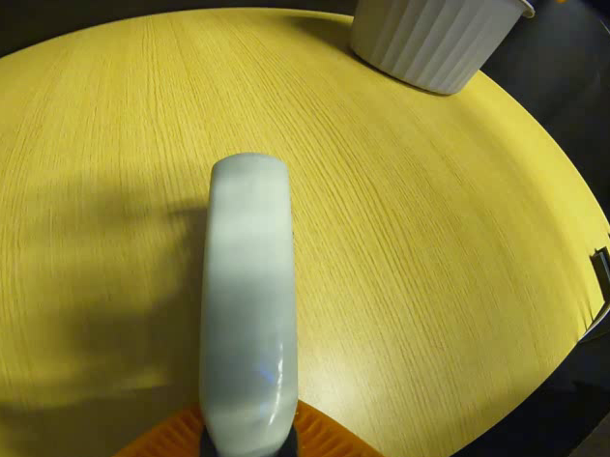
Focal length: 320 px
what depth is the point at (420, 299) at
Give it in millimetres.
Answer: About 184 mm from the camera.
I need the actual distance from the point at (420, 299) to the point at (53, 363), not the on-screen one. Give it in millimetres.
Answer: Around 223 mm.
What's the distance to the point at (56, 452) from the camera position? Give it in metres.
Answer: Its depth is about 0.083 m.
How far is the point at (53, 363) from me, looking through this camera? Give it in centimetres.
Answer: 11.0 cm or so.
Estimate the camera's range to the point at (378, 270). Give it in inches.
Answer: It's about 7.3 in away.
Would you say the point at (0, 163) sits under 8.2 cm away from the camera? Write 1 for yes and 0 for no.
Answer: 0
